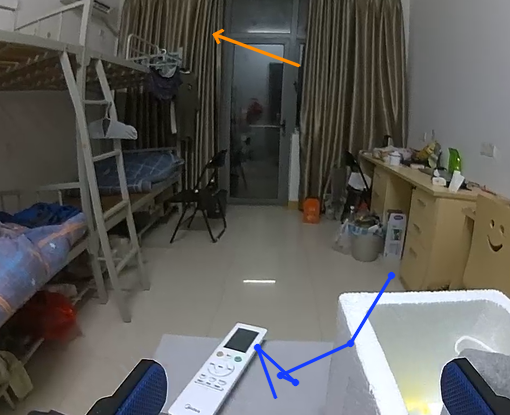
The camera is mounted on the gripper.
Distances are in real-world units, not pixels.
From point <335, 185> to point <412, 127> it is 4 ft.
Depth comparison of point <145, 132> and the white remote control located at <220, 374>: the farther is point <145, 132>.
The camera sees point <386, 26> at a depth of 11 ft.
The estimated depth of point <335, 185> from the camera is 11 ft.
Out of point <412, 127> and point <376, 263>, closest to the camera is point <376, 263>.
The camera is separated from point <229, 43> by 12 ft.
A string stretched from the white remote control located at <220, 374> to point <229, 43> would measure 13 ft.
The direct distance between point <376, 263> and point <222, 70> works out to 9 ft.
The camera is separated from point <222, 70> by 12 ft.
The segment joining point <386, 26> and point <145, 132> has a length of 10 ft.
